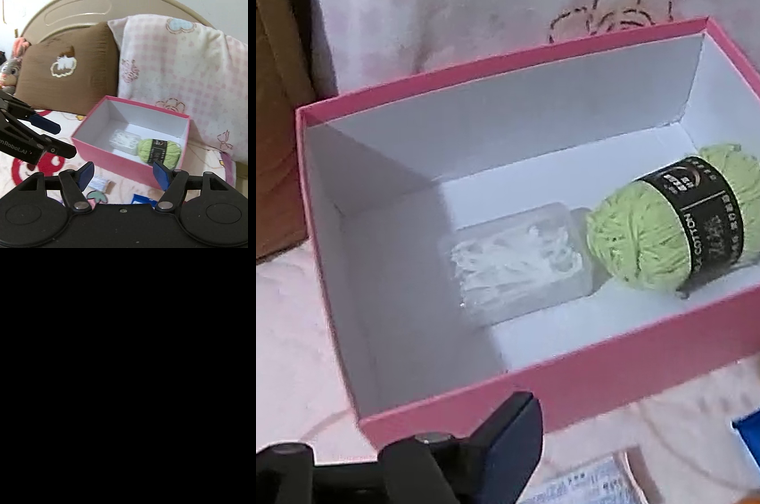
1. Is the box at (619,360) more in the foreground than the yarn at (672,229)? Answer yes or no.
yes
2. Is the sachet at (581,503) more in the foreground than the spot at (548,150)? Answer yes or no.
yes
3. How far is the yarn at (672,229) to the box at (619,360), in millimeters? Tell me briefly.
Approximately 95 mm.
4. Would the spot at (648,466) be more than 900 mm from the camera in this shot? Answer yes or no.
no
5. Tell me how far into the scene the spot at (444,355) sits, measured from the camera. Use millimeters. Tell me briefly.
Estimated at 417 mm.
